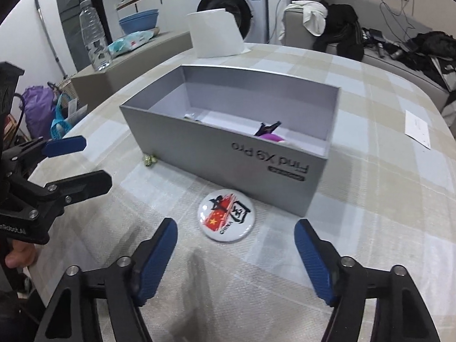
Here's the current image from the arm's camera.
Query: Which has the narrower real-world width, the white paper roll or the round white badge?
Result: round white badge
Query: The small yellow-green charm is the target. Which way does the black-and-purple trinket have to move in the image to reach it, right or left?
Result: left
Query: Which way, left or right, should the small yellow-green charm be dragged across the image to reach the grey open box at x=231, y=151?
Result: right
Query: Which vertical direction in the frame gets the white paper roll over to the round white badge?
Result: down
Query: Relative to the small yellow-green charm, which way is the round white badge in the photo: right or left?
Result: right
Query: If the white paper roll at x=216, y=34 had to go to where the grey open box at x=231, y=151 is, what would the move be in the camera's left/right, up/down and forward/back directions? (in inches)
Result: right: 1.7, down: 11.7, back: 9.6
